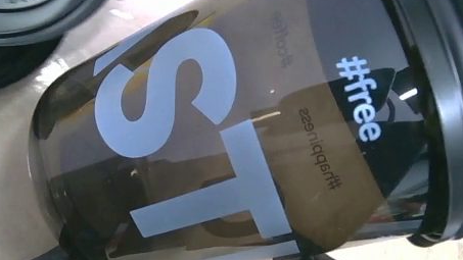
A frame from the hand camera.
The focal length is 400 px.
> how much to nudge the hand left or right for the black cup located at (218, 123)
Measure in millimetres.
Right: 9 mm.
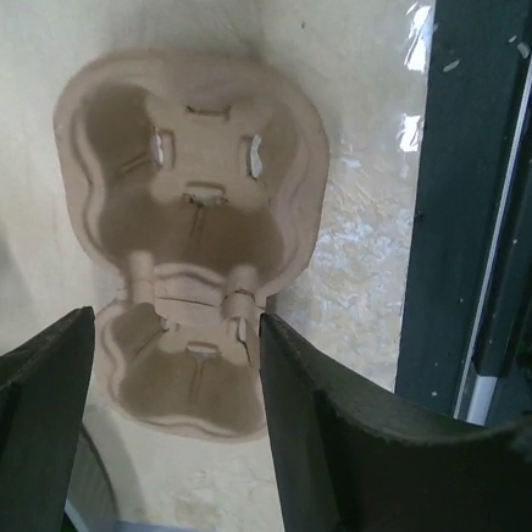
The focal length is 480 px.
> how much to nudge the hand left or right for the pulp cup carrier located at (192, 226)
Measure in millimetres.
Right: 4 mm.
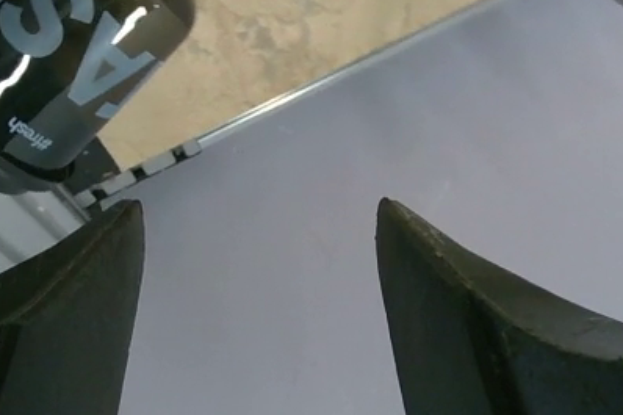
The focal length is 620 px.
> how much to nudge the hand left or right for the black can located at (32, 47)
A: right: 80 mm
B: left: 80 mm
B: left: 80 mm
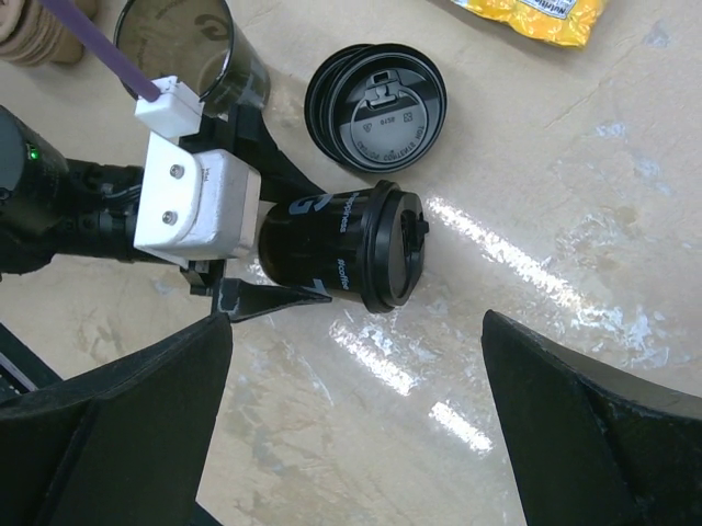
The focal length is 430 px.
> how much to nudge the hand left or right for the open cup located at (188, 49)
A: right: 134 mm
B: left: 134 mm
B: left: 134 mm
